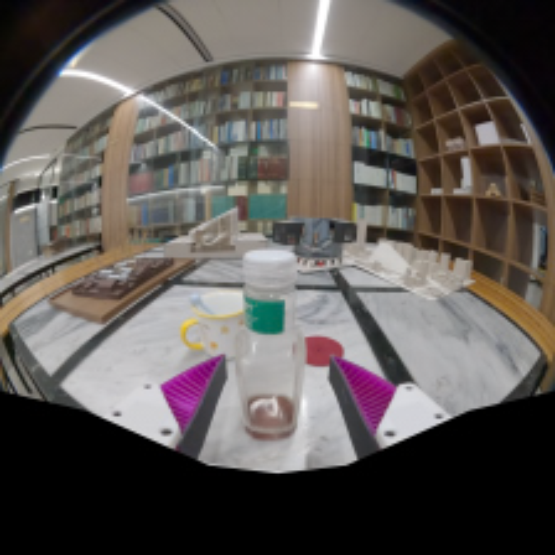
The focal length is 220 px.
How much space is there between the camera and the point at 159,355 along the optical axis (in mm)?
328

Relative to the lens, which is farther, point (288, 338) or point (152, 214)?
point (152, 214)

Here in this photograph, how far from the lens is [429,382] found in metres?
0.251

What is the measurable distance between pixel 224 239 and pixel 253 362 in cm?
96.4

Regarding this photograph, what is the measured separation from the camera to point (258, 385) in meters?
0.161

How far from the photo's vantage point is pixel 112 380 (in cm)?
23.9

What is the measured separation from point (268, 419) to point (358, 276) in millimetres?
719

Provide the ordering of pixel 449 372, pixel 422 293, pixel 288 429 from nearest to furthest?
1. pixel 288 429
2. pixel 449 372
3. pixel 422 293

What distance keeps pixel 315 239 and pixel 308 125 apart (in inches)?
77.66

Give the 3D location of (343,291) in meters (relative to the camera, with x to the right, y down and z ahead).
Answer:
(0.204, 0.045, 0.657)

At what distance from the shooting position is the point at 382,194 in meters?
2.359

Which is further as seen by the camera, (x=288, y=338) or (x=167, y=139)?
(x=167, y=139)

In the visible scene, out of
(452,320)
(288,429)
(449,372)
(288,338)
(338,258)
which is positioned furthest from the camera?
(338,258)

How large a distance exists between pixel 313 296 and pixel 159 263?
61.3 cm

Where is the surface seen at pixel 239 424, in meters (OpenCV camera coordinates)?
(-0.047, 0.181, 0.215)

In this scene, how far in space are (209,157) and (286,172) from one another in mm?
966

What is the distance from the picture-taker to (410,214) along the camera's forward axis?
2.344m

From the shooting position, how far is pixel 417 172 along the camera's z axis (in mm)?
2122

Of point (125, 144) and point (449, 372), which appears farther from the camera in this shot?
point (125, 144)

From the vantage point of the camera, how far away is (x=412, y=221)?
2373 mm

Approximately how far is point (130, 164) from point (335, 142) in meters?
2.840

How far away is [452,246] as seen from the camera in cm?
183.1

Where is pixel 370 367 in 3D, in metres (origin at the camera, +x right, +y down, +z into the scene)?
(0.153, 0.151, 0.313)
